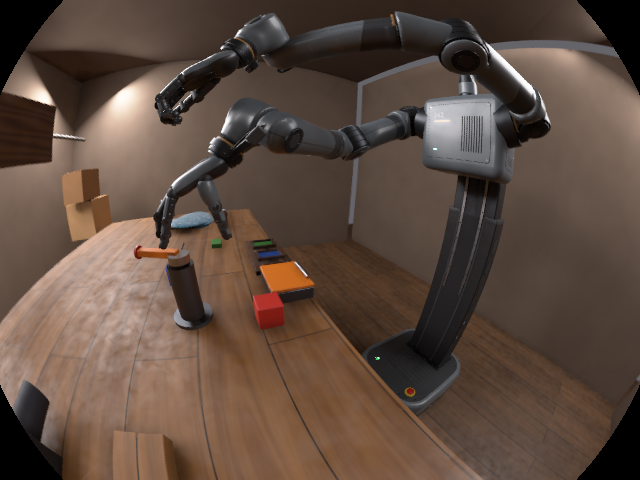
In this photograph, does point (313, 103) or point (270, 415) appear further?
point (313, 103)

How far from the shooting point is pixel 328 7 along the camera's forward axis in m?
0.893

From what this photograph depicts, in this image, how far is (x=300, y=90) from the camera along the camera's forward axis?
2.168 m

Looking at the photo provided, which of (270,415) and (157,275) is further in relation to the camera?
(157,275)

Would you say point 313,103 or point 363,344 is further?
point 313,103

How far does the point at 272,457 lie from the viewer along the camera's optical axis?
14.9cm

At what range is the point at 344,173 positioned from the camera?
2827 mm

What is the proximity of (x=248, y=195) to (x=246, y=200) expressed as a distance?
0.064m

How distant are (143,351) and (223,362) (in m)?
0.165

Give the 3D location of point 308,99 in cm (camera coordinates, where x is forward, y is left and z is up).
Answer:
(225.3, 14.4, 176.4)

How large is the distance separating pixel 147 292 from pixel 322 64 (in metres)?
2.766

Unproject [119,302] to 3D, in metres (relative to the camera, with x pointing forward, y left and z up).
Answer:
(0.346, 0.506, -0.158)

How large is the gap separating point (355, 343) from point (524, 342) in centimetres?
148.5

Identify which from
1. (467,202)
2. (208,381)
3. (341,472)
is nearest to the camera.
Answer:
(341,472)

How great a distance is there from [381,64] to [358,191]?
1800mm

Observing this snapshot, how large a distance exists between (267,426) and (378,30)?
587 mm

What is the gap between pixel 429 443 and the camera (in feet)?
0.511

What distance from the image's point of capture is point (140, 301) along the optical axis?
14.74 inches

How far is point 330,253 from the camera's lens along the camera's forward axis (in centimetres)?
269.3

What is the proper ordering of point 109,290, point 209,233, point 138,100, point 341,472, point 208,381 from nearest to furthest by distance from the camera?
1. point 341,472
2. point 208,381
3. point 109,290
4. point 209,233
5. point 138,100

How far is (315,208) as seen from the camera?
2809mm

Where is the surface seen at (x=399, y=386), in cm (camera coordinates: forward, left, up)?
(69.9, -33.5, -61.6)

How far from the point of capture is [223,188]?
2201mm
